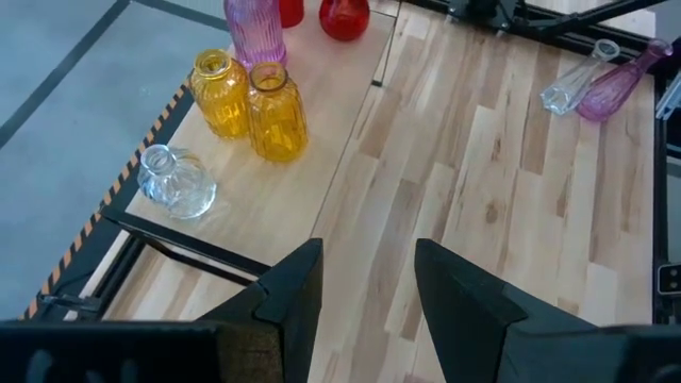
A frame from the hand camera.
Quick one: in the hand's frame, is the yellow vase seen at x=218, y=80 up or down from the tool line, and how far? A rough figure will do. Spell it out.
two inches up

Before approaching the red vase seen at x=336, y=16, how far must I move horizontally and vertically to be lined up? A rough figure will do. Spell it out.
one inch left / five inches up

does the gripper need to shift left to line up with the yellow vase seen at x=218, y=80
yes

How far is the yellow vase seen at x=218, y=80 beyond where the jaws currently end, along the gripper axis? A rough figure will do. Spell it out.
ten inches

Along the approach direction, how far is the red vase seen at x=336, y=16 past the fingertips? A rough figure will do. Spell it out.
sixteen inches

